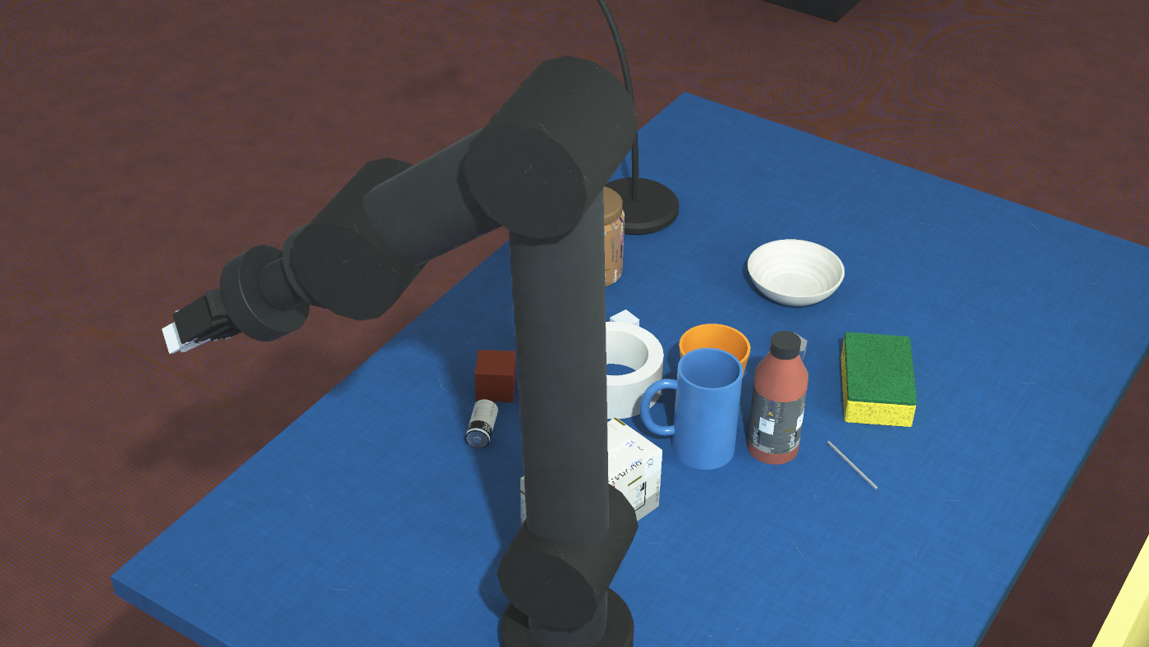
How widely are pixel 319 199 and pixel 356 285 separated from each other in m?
2.265

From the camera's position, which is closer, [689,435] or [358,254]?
[358,254]

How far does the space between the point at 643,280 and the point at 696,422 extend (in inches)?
13.04

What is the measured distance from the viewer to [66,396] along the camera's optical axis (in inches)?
116.07

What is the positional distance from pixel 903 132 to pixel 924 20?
575 mm

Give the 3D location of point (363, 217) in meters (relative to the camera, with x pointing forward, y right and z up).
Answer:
(1.223, -0.163, 0.082)

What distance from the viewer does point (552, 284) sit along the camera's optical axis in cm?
115.9

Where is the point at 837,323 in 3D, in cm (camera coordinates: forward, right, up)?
(184.1, 30.7, 0.0)

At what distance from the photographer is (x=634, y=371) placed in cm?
169.6

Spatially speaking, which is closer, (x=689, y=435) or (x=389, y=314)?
(x=689, y=435)

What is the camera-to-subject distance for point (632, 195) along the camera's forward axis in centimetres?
199.6

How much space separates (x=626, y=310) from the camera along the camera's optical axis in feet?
5.960

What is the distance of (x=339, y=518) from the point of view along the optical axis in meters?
1.588

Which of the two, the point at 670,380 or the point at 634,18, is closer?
the point at 670,380

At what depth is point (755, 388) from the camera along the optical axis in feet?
5.305

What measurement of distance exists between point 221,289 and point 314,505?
1.148 feet

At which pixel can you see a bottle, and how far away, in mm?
(778, 401), 1602 mm

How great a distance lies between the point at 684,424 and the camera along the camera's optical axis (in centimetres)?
162.4
